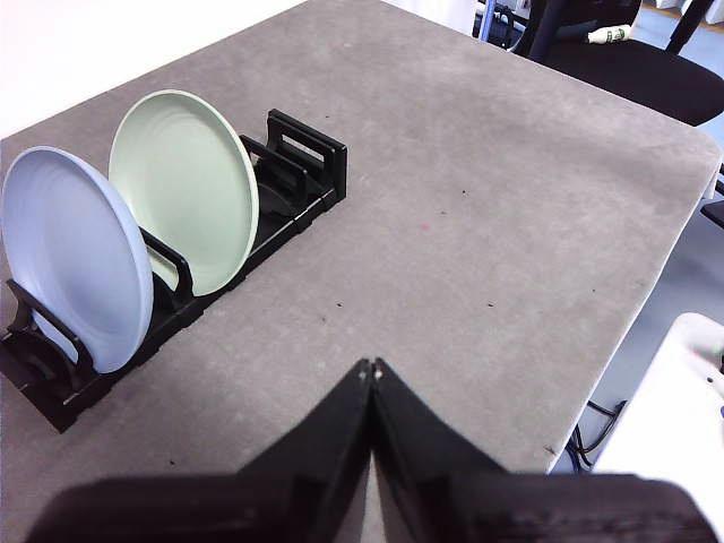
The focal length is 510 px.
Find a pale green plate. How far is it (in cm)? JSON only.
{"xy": [179, 169], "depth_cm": 52.2}
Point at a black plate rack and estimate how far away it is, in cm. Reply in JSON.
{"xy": [300, 169], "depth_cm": 57.6}
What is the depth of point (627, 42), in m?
1.663
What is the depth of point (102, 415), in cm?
46.4
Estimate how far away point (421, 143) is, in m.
0.745
